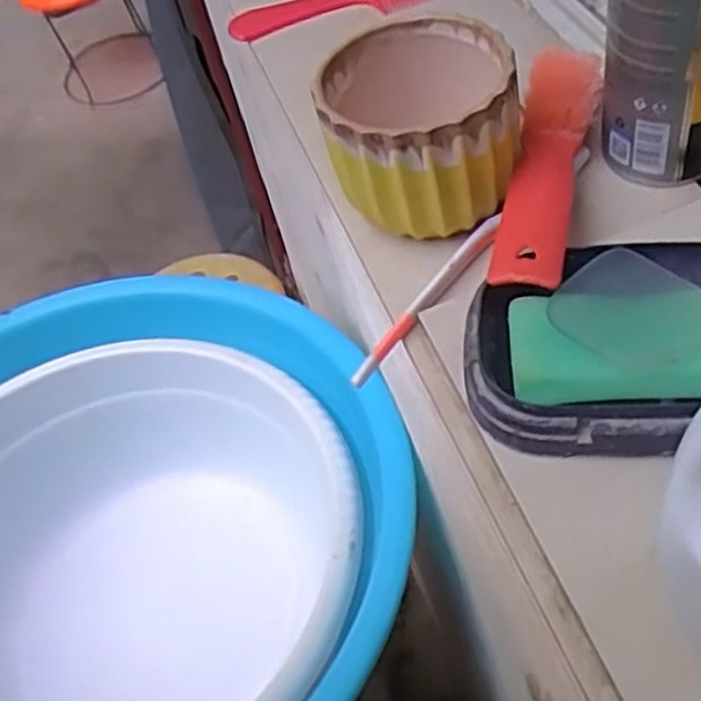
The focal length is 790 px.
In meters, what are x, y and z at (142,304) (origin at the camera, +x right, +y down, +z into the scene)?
(-0.183, -0.042, 0.747)

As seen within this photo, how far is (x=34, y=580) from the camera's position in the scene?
761 mm

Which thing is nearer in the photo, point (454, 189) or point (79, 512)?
point (454, 189)

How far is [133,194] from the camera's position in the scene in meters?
1.838

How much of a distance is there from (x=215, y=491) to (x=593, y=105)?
21.52 inches

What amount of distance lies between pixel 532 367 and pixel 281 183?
0.968 metres

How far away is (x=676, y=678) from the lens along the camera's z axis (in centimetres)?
25.2

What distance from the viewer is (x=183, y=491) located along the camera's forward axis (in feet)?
2.635

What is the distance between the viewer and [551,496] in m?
0.308

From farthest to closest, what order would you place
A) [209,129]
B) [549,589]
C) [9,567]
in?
[209,129], [9,567], [549,589]

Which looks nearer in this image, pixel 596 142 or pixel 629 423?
pixel 629 423

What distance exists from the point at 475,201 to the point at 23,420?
0.527 meters

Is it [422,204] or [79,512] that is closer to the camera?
[422,204]

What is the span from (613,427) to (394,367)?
23.5cm

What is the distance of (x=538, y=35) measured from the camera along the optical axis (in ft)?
1.772

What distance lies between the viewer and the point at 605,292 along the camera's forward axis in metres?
0.325

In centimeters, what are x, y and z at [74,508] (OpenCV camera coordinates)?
(-25.2, 14.8, 78.3)

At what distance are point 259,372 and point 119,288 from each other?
158 millimetres

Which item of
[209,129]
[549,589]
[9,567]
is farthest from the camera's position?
[209,129]

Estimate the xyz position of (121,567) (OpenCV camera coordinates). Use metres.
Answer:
(-0.210, 0.205, 0.784)

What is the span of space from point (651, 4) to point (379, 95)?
5.85 inches

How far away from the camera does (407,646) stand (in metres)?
1.247

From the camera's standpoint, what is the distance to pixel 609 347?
312 millimetres
